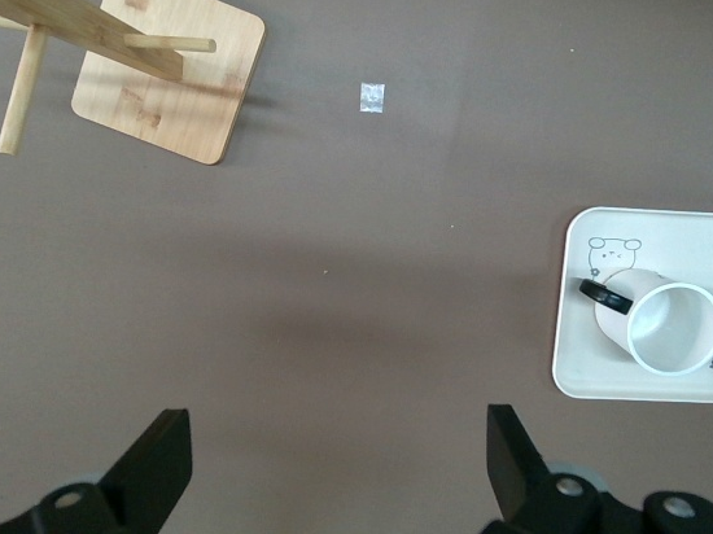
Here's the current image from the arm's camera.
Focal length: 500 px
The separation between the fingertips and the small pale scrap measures 0.413 m.
